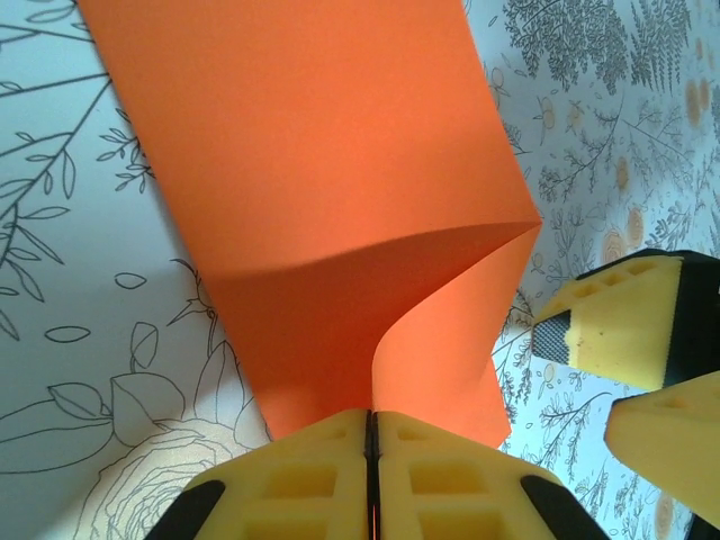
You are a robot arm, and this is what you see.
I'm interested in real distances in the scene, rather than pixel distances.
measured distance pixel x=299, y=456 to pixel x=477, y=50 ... 170 mm
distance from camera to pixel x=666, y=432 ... 105 mm
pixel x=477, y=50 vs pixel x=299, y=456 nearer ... pixel x=299, y=456
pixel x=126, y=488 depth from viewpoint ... 95 mm
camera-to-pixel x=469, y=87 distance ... 164 mm
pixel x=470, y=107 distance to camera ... 163 mm
